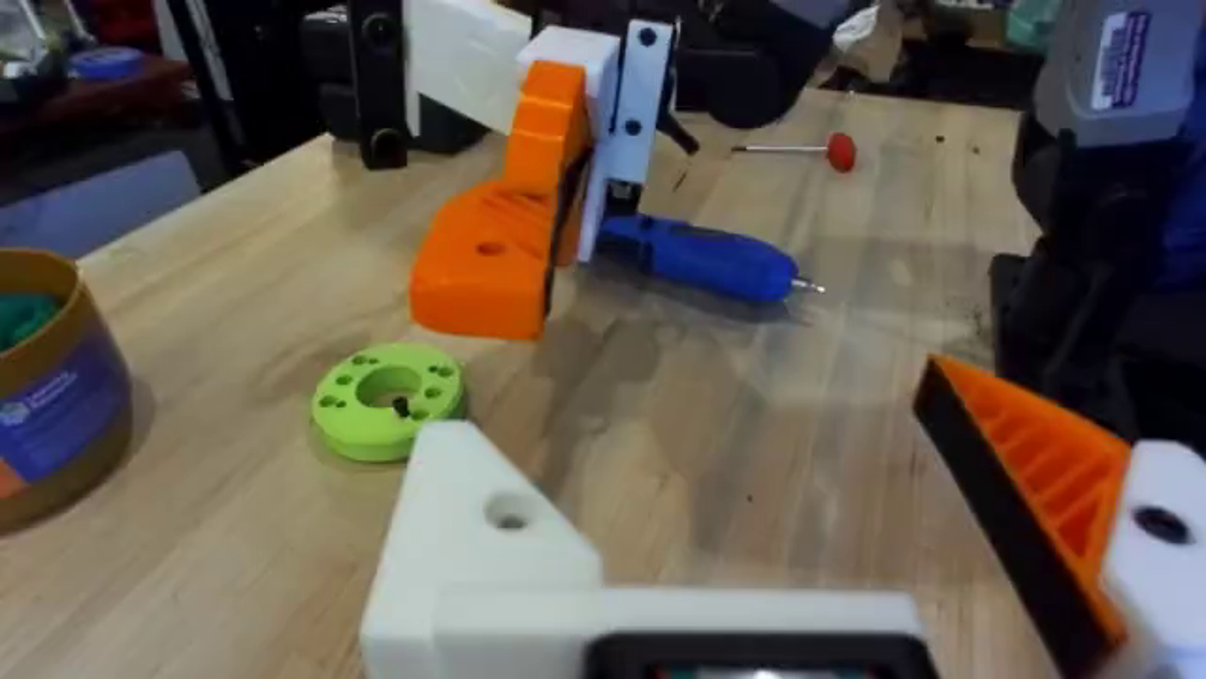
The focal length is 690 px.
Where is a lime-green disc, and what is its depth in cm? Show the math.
Position in the image: (362, 414)
Opposite edges: (327, 446), (446, 355)
Span in pixels = √((446 - 327)² + (446 - 355)²) = 150 px
Physical span ≈ 8.6 cm
Depth = focal length · physical span / span in pixels = 690 · 8.6 / 150 = 39.6 cm
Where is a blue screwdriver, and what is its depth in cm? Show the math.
Position in the image: (730, 264)
Opposite edges: (704, 289), (719, 230)
Span in pixels = √((719 - 704)² + (289 - 230)²) = 61 px
Physical span ≈ 4.4 cm
Depth = focal length · physical span / span in pixels = 690 · 4.4 / 61 = 49.8 cm
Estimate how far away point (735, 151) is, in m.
0.732
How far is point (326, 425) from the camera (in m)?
0.381
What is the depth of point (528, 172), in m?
0.237
